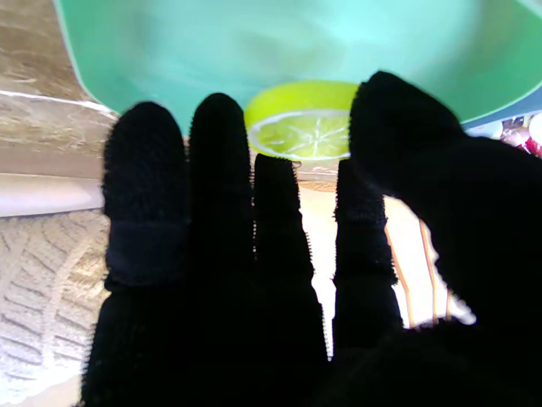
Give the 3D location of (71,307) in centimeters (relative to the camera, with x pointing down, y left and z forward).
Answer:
(9.4, 18.0, 28.2)

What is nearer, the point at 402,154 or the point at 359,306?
the point at 402,154

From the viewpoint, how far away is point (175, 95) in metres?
0.14

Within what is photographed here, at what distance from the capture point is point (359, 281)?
5.02 inches

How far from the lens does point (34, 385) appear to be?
0.27 m

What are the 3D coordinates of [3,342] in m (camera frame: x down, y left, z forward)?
(0.117, 0.226, 0.263)

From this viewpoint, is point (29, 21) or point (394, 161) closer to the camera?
point (394, 161)

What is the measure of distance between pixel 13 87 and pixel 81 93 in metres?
0.03

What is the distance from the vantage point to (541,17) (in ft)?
0.23

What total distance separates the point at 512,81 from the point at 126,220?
12.6 centimetres

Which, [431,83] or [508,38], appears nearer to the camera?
[508,38]

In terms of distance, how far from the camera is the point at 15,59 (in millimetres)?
132

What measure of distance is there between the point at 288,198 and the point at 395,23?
0.259 feet

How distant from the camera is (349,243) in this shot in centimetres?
13.6

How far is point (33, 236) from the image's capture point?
11.21 inches

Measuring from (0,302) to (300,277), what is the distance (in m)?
0.28

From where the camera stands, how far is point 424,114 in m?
0.07

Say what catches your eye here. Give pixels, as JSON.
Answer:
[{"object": "lime-slice candy", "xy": [299, 130]}]
